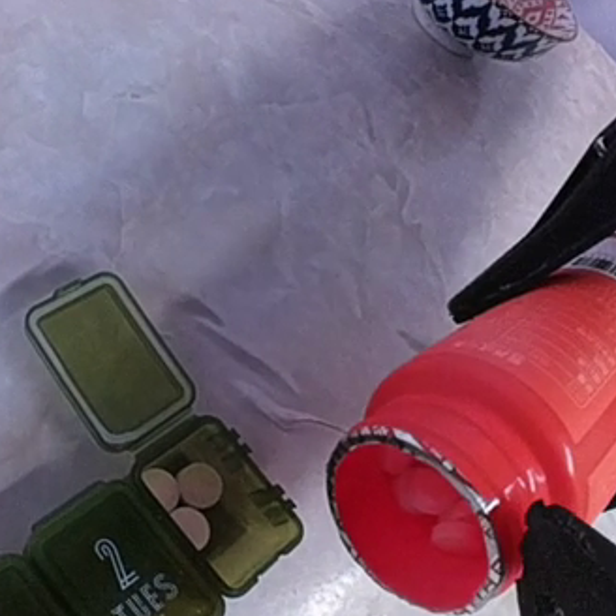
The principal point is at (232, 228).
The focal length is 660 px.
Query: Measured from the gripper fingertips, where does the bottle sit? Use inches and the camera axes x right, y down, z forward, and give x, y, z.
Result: (2.0, -0.8, 0.3)
